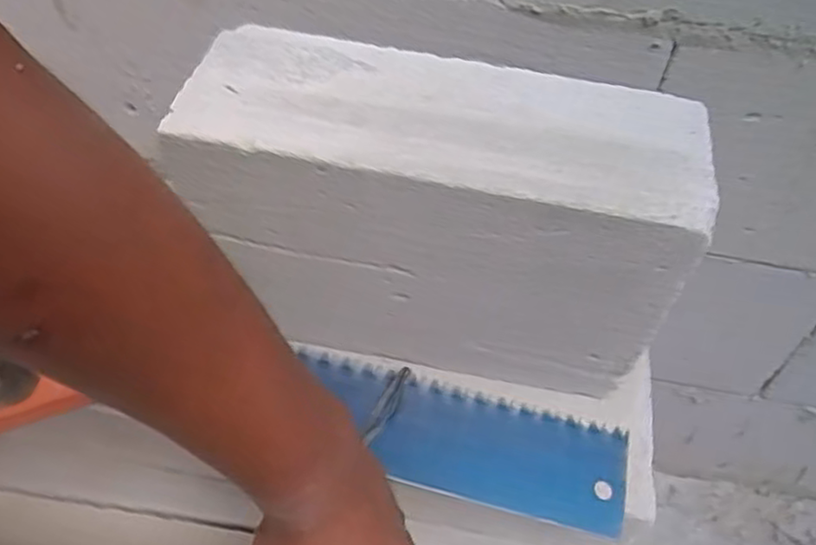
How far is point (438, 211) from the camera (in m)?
0.39
